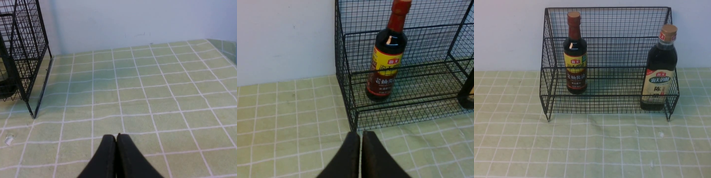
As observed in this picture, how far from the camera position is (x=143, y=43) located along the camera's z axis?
0.592 meters

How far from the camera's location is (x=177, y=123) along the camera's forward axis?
34.4 cm

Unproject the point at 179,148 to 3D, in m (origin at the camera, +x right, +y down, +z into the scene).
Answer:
(0.082, 0.080, 0.303)

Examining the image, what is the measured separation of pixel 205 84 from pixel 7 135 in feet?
1.153

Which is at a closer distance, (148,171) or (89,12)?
(148,171)

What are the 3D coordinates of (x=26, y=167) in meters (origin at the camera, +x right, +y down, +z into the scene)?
(-0.122, 0.104, 0.290)

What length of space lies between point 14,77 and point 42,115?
3.29 inches

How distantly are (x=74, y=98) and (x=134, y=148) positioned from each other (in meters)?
0.328

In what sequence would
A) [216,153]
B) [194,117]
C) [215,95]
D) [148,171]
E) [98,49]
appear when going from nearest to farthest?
[148,171], [216,153], [194,117], [215,95], [98,49]

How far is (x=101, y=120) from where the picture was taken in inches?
14.12

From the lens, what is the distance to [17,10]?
0.433 metres

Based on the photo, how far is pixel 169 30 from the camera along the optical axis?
57.9 centimetres

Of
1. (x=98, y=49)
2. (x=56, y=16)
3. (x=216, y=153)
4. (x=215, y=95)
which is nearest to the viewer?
(x=216, y=153)

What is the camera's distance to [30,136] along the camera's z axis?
339 mm

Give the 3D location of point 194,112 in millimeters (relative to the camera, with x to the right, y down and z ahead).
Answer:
(120, 37, 363)

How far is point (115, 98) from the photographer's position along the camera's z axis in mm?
406

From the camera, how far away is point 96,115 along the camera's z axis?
1.218 ft

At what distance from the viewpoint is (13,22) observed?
34.1 cm

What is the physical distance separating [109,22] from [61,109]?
26.6cm

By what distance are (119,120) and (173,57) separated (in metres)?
0.240

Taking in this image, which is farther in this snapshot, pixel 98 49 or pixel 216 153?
pixel 98 49

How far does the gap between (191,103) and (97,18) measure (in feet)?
1.003
